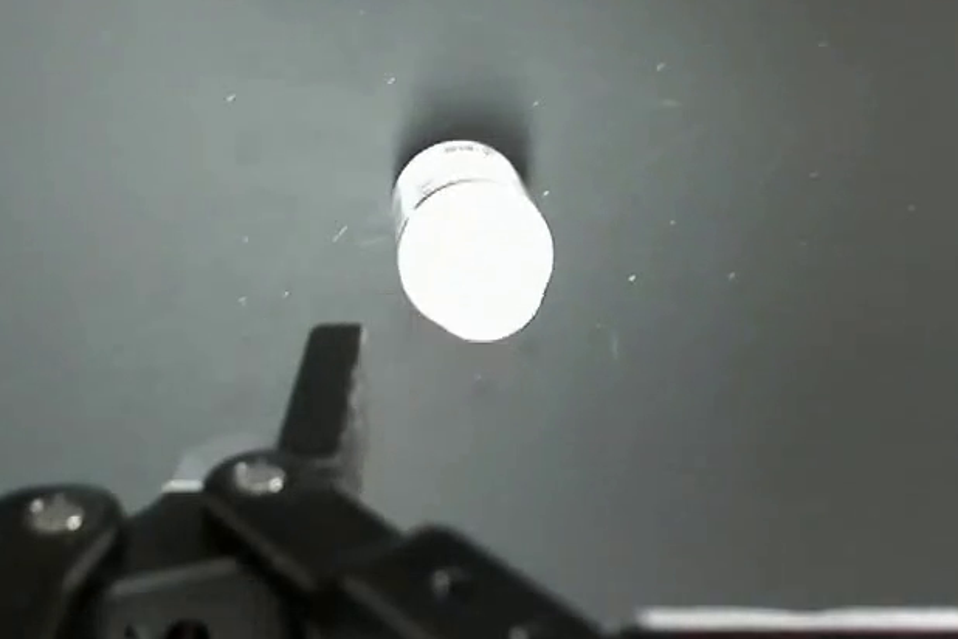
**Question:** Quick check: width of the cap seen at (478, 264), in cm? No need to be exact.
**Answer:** 5 cm

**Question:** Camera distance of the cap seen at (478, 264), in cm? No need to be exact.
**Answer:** 40 cm

